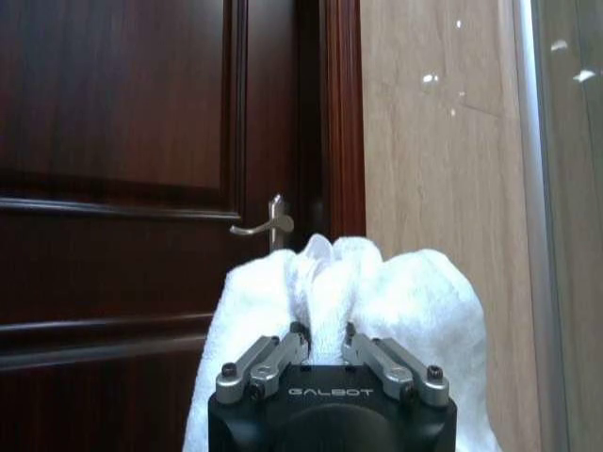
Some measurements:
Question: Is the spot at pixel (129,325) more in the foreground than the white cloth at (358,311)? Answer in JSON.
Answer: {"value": false}

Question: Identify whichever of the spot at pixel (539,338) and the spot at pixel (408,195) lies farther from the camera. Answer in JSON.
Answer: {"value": "spot at pixel (539,338)"}

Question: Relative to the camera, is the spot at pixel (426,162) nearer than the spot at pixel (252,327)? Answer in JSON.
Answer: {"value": false}

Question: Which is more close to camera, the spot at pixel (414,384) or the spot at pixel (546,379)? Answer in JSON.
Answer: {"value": "spot at pixel (414,384)"}

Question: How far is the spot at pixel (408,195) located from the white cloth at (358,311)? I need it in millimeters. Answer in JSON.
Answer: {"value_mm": 447}

